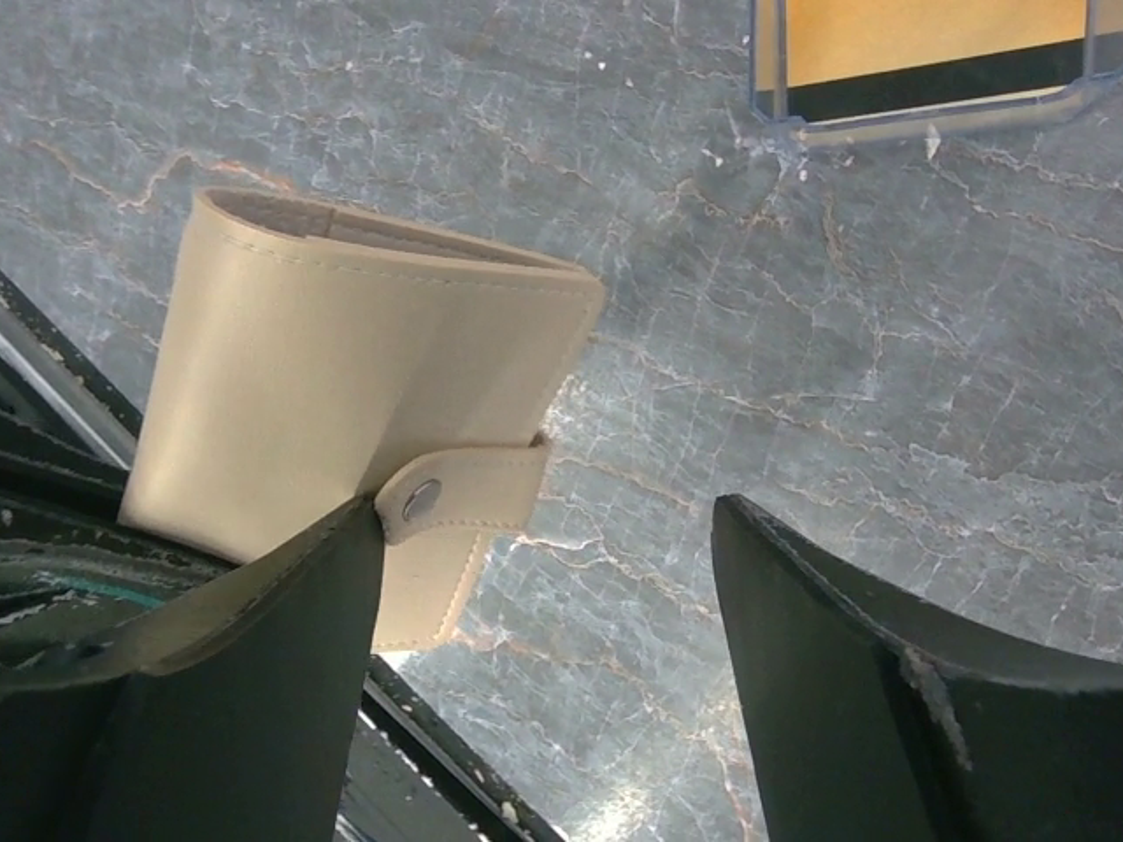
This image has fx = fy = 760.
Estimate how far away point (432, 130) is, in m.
0.329
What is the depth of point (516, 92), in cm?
31.1
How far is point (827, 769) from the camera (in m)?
0.088
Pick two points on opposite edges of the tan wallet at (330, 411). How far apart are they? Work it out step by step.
Physical span ≈ 7.3 cm
Endpoints: (159, 357), (540, 478)
Span in pixels = √((540 − 159)² + (478 − 357)²) = 400 px
